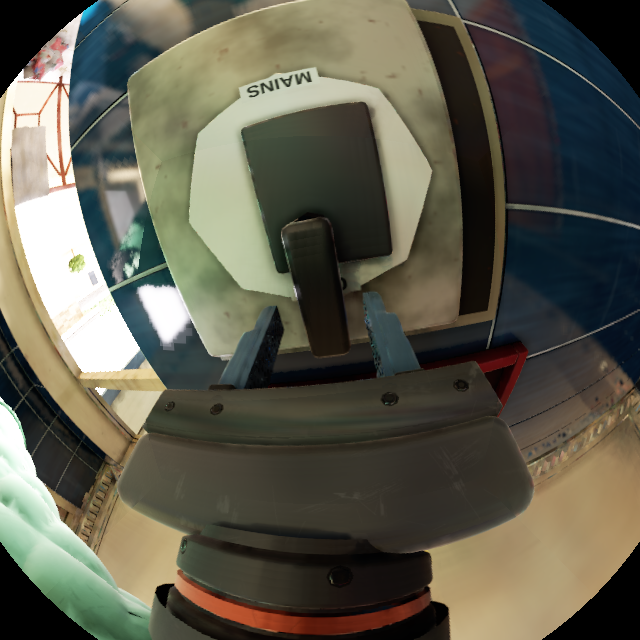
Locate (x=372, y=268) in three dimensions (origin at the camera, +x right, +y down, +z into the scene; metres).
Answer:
(0.036, -0.035, 0.155)

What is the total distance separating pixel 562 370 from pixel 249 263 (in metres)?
0.51

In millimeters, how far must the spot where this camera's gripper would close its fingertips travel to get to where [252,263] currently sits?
59

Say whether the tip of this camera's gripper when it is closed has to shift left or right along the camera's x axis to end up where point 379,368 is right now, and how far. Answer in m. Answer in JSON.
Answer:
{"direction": "right", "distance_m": 0.023}

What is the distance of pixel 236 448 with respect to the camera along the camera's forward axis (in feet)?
0.17

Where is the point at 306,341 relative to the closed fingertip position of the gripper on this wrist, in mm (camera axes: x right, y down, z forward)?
(-12, 23, 39)

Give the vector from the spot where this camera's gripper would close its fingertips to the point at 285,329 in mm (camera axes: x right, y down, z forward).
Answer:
(-29, 13, 34)

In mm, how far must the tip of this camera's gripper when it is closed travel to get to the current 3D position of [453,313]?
111

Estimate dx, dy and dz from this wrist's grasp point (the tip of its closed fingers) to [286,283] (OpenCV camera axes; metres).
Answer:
(-0.025, -0.021, 0.010)

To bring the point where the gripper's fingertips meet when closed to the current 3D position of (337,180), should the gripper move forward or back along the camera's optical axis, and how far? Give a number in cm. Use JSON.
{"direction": "back", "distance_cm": 3.1}

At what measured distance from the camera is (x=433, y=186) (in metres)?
0.12

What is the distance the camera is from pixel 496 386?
0.26m

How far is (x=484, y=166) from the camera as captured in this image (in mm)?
127

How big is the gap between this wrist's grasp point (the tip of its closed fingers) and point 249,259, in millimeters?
62

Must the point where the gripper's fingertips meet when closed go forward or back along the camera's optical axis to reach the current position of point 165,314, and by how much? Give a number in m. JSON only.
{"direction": "forward", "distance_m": 0.067}

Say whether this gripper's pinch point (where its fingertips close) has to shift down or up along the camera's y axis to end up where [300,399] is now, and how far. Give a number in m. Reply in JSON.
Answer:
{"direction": "down", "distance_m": 0.027}

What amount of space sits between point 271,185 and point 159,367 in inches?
10.96

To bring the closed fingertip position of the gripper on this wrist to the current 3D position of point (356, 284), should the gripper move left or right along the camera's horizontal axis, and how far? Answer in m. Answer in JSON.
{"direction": "right", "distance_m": 0.024}

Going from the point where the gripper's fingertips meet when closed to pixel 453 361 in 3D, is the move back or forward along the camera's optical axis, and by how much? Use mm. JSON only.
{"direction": "forward", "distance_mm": 76}

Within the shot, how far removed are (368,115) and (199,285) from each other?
17.0 cm
